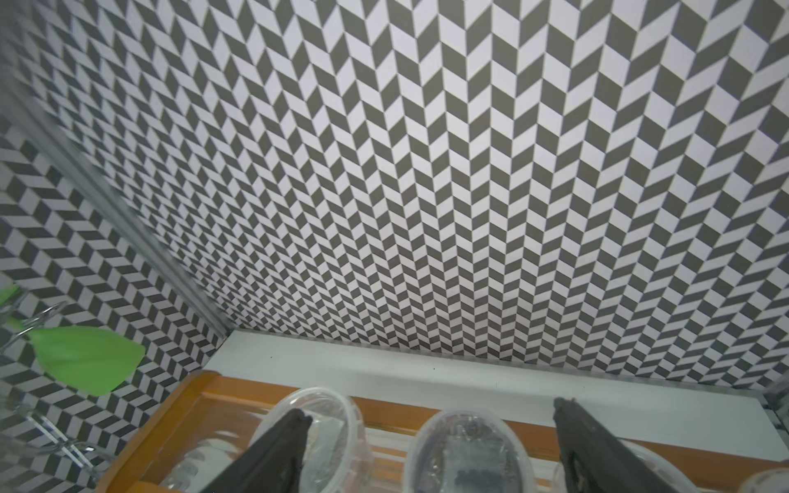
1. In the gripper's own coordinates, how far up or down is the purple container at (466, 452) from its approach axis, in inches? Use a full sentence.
The gripper's vertical error to the purple container at (466, 452), expressed in its own frame, is 2.9in down.
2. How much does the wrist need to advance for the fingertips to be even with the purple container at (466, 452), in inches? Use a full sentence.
The fingertips would come level with the purple container at (466, 452) after a forward move of 1.2in.
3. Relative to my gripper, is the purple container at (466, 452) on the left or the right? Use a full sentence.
Horizontally, the purple container at (466, 452) is offset from the gripper to the right.
